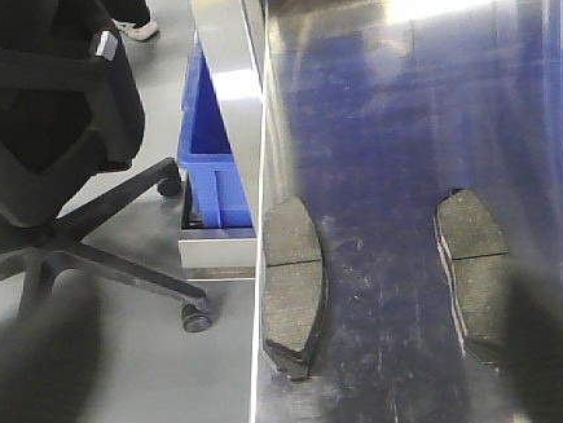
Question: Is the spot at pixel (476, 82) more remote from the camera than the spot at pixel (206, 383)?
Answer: No

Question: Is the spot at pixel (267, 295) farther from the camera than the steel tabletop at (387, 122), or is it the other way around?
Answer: The steel tabletop at (387, 122)

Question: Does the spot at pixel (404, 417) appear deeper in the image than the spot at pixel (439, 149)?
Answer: No

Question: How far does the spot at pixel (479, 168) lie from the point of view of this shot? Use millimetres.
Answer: 393 mm

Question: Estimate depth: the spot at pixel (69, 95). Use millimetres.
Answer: 913 mm

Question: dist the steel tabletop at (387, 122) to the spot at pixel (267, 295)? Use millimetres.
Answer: 157 mm

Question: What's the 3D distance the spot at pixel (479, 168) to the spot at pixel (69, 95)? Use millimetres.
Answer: 687 mm

